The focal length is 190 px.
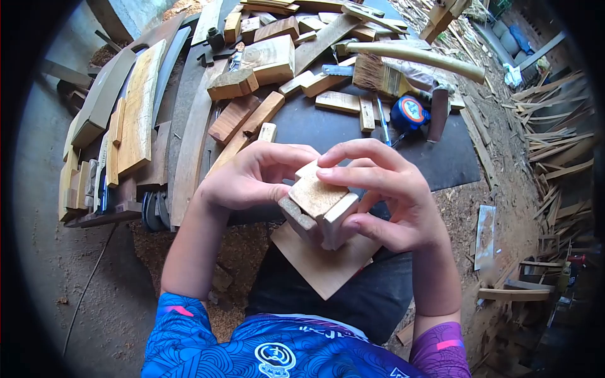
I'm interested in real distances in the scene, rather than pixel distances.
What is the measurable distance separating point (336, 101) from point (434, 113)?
0.181m

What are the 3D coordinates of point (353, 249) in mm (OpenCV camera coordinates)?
(53, 70, 231)

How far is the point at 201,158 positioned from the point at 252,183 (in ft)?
0.549

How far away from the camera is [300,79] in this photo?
29.4cm

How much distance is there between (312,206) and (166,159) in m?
0.313

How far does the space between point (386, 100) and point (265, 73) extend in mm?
218

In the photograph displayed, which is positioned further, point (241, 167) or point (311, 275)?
point (311, 275)

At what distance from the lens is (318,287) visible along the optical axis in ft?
0.691

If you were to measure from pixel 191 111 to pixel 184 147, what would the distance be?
0.243 feet

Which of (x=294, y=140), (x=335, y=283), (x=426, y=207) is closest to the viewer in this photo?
(x=426, y=207)

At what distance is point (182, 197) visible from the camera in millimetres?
272

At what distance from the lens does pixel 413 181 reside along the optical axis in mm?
147

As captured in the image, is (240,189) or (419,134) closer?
(240,189)

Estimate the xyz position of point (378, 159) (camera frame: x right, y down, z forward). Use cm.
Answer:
(5.9, -3.0, 16.4)

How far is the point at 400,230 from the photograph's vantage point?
0.529 feet

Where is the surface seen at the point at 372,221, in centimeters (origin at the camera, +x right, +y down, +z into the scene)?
(5.2, 2.4, 15.8)

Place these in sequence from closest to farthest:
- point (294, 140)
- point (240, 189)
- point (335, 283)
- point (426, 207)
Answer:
point (426, 207) < point (240, 189) < point (335, 283) < point (294, 140)

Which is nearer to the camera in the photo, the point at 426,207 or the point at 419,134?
the point at 426,207

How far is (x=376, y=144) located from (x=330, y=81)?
0.671 ft

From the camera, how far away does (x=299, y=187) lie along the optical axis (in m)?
0.160

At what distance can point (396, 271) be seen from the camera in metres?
0.519

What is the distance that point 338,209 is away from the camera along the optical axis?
146 mm

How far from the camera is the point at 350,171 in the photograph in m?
0.145
